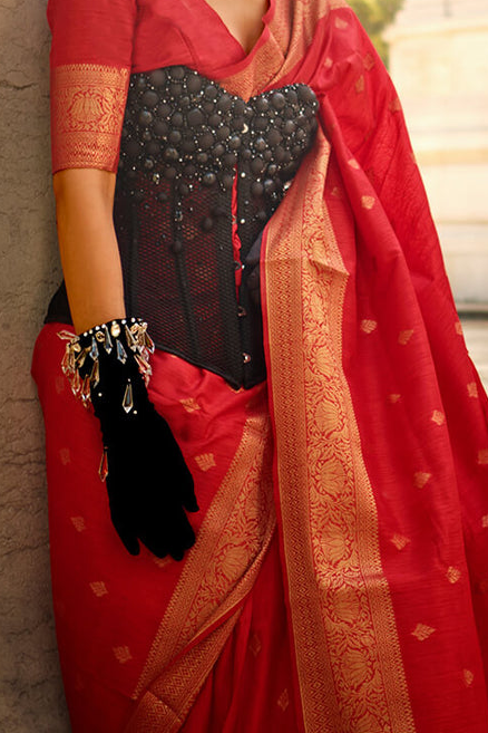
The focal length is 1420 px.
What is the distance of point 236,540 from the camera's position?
217 centimetres

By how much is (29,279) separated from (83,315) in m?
0.28

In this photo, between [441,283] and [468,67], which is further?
[468,67]

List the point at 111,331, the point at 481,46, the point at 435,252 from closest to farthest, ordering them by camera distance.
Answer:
the point at 111,331
the point at 435,252
the point at 481,46

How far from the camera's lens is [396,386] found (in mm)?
2291

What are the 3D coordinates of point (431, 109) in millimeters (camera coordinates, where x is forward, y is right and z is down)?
(15524, 2073, -2826)

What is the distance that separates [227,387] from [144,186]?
346 mm

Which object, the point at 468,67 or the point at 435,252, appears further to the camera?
the point at 468,67

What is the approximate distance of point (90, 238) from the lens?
210cm

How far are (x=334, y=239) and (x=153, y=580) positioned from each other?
62 centimetres

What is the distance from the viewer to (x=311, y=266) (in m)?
2.23

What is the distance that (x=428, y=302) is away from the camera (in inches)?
93.9

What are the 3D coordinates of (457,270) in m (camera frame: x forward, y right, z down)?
(15.08, 2.27, -1.02)

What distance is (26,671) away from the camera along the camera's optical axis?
239 cm

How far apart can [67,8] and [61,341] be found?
517 millimetres

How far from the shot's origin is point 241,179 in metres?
2.29

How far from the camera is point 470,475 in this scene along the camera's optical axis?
2373 millimetres

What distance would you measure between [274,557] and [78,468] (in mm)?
333

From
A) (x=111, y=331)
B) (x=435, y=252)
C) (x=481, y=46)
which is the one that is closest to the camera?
(x=111, y=331)

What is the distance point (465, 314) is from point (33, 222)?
39.7ft

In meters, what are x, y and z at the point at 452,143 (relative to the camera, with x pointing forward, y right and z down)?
(14.99, 2.22, -2.37)

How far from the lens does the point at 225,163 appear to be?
88.8 inches

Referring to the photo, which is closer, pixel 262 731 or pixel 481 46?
pixel 262 731
